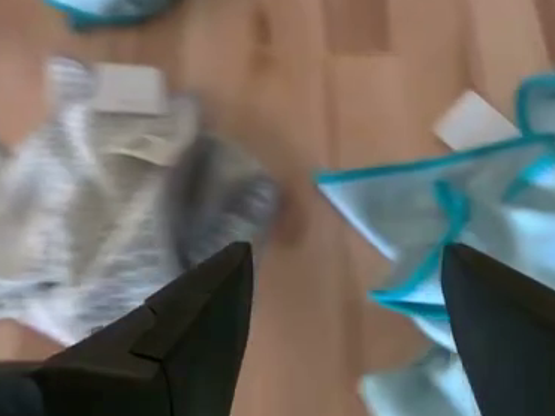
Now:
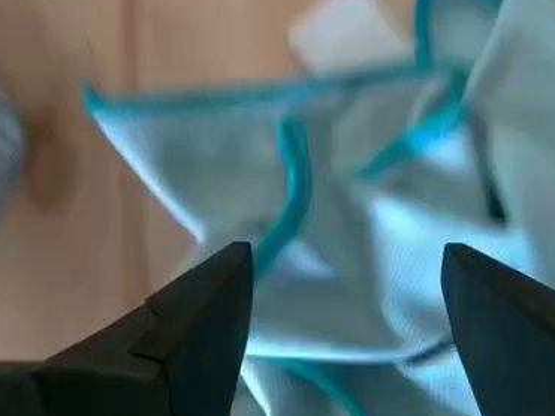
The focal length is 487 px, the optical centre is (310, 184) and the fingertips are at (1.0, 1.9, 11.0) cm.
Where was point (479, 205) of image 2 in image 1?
out of view
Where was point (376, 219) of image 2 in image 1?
[511, 222]
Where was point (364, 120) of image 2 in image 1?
[492, 178]
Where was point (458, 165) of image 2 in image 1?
out of view
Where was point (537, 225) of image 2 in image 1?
out of view
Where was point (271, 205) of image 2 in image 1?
[432, 233]
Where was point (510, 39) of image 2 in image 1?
out of view
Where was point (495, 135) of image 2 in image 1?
out of view
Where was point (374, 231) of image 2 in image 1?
[511, 229]
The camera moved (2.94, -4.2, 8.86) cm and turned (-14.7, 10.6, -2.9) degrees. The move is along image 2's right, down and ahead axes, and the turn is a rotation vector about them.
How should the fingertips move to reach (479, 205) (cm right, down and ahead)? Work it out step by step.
Same point in image 1: out of view, so can't triangulate
Depth ≈ 15.1 cm
Right of the camera = (x − centre x) × depth ÷ focal length = (479 − 310) × 15.1 ÷ 487 = 5.2 cm
Down from the camera = (y − centre y) × depth ÷ focal length = (205 − 184) × 15.1 ÷ 487 = 0.7 cm
From the fingertips = (right, down, depth) − fingertips = (5.2, 0.7, 15.1) − (1.0, 1.9, 11.0) = (4.2, -1.2, 4.1) cm
Is that point where the fingertips would close? no
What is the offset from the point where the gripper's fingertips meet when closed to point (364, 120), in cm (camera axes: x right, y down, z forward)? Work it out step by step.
Same point in image 1: (492, 178)
Lens distortion: small
With the camera's turn undone = (492, 178) rotated by (14.7, -10.6, 2.9) degrees = (402, 60)
Shift in y = 60 − 120 = -60 px
Pixels from centre = 60 − 184 = -124 px
Depth = (focal length × move down − pixels from centre × move ahead) ÷ shift = (487 × (-4.2) − (-124) × 8.86) ÷ (-60) = (-2045.4 − (-1098.64)) ÷ (-60) = -946.76 ÷ (-60) = 15.8 cm
Right of the camera = (x − centre x) × depth ÷ focal length = (364 − 310) × 15.8 ÷ 487 = 1.8 cm
Down from the camera = (y − centre y) × depth ÷ focal length = (120 − 184) × 15.8 ÷ 487 = -2.1 cm
From the fingertips = (right, down, depth) − fingertips = (1.8, -2.1, 15.8) − (1.0, 1.9, 11.0) = (0.8, -4.0, 4.8) cm
Is that point where the fingertips would close? no
